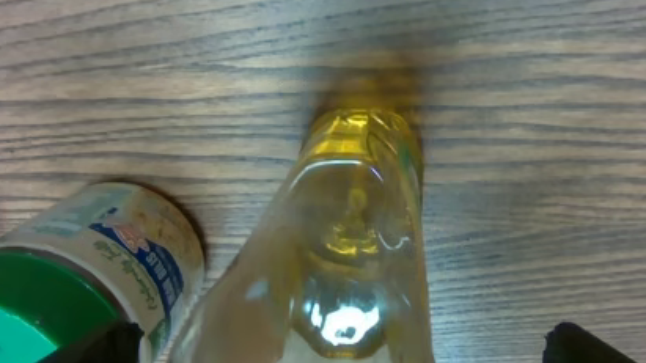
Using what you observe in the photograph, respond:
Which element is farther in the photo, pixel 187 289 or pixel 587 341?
pixel 187 289

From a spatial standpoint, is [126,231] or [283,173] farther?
[283,173]

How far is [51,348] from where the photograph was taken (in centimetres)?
13.7

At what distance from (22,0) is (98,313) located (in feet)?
0.400

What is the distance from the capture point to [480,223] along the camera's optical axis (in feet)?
0.639

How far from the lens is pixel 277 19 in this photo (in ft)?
0.589

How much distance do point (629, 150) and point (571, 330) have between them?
119 millimetres

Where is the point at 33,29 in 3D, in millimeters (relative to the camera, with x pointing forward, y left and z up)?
(194, 108, 57)

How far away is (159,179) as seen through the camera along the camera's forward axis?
0.209 meters

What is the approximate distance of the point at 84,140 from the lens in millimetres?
207

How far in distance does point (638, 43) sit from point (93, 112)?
0.201 meters

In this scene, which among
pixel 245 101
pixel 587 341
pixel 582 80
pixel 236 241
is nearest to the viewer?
pixel 587 341

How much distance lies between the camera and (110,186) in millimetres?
203

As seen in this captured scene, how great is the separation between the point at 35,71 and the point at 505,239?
193 mm

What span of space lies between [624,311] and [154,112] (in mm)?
202

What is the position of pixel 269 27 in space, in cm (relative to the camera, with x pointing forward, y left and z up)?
(18.1, 1.9, 5.5)

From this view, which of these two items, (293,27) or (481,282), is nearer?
(293,27)

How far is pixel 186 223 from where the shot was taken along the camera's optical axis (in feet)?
0.680

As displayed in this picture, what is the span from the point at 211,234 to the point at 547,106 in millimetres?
140

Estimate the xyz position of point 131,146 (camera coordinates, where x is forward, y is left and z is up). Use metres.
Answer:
(0.205, 0.075, 0.014)

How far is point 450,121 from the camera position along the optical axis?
7.20 inches

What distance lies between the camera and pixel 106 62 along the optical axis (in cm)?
19.5

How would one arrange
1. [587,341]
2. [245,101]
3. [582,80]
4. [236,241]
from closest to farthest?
[587,341]
[582,80]
[245,101]
[236,241]
